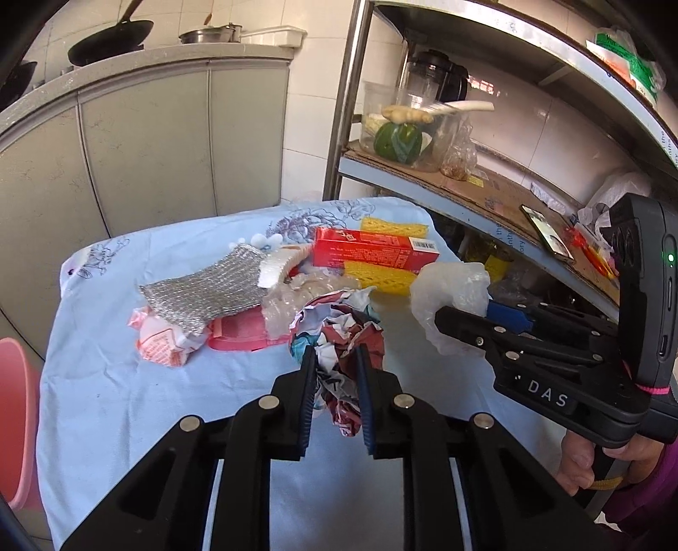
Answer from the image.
**Question:** Taking the crumpled coloured paper wad at pixel (339, 335) as the reference, how far behind it is the light blue floral cloth at pixel (126, 381) in depth?
[A] 0.3 in
[B] 2.6 in
[C] 1.3 in
[D] 0.7 in
**Answer:** C

**Question:** what is distance of the metal shelf rack at pixel (449, 206) to the camera
[A] 17.4 in
[B] 8.7 in
**Answer:** A

**Question:** Distance, the pink-white wrapper at pixel (163, 343) to the crumpled coloured paper wad at pixel (339, 335)?
[A] 5.1 in
[B] 14.1 in
[C] 23.4 in
[D] 8.5 in
**Answer:** A

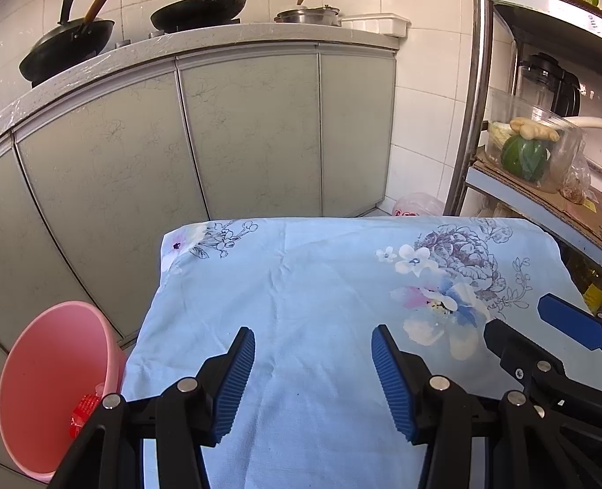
**Question:** Taking the spot at (369, 379) as the reference, how far behind it is the spot at (195, 212) in depth?
[A] 37.7 in
[B] 9.4 in
[C] 18.8 in
[D] 75.8 in
**Answer:** C

**Question:** what is distance of the metal shelf rack at pixel (468, 109) to the camera
[A] 15.4 in
[B] 8.8 in
**Answer:** A

**Question:** Distance, the spot at (369, 379) to the metal shelf rack at pixel (468, 109)?
[A] 33.4 in
[B] 6.2 in
[C] 19.1 in
[D] 10.9 in
**Answer:** C

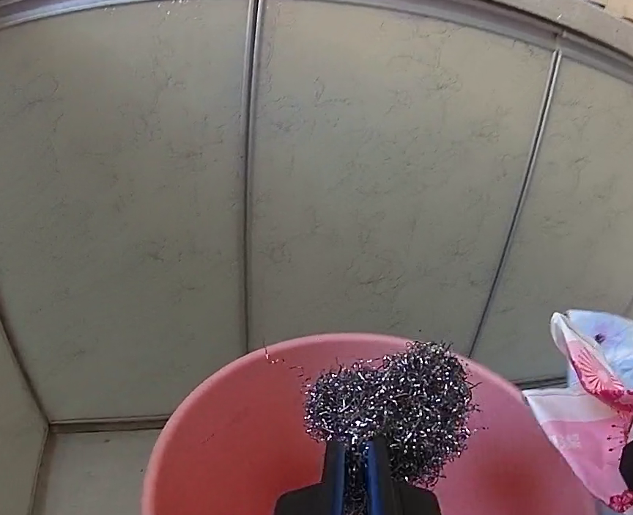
**Question:** Taking the pink bucket at pixel (213, 466) as the reference, how far behind it is the spot at (587, 301) in depth?
[A] 21.0 in
[B] 14.4 in
**Answer:** A

**Question:** what is distance of the spot at (155, 239) to the camera
[A] 32.0 in
[B] 21.7 in
**Answer:** B

**Question:** Distance, the pink bucket at pixel (213, 466) to the spot at (125, 127)?
[A] 33.9 in
[B] 15.7 in
**Answer:** B

